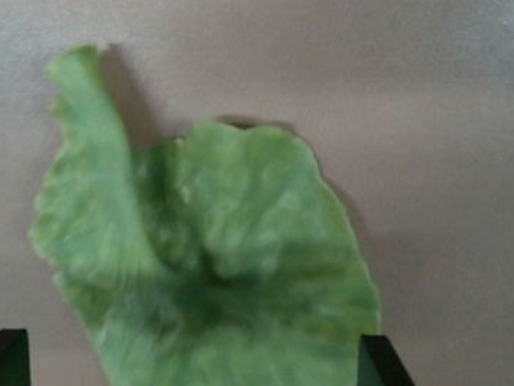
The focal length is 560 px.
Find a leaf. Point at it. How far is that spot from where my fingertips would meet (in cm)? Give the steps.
Where the fingertips would meet: pixel (194, 361), depth: about 16.4 cm
Leaf: pixel (202, 289), depth: about 19.0 cm
Ahead = object depth - fingertip depth = 19.0 - 16.4 = 2.6 cm
Right of the fingertips: about 0.1 cm
Down from the fingertips: about -1.5 cm
Total distance = sqrt(ahead^2 + right^2 + down^2) = sqrt(2.6^2 + 0.1^2 + (-1.5)^2) = 3.0 cm
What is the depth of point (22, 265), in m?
0.197
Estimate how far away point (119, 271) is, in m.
0.183
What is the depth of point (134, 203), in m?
0.170
